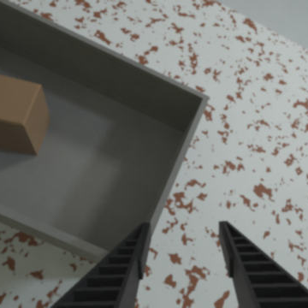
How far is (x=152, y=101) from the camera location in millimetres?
256

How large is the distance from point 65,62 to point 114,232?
0.151 metres

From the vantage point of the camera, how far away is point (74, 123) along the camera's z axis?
0.861 ft

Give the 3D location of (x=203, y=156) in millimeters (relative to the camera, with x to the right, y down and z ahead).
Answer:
(47, 3, 273)

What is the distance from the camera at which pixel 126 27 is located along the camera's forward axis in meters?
0.324

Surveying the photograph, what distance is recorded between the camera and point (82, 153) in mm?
252

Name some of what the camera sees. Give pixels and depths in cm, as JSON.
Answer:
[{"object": "bin", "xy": [85, 139], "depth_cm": 25.8}, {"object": "block", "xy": [12, 114], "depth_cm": 20.2}]

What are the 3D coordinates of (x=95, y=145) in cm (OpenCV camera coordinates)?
(-5.0, -0.8, 25.7)

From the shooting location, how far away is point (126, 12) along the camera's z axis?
334mm

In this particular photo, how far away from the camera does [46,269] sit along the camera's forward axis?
21.5cm

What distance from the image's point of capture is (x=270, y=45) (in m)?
0.356

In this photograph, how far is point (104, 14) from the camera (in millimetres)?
327
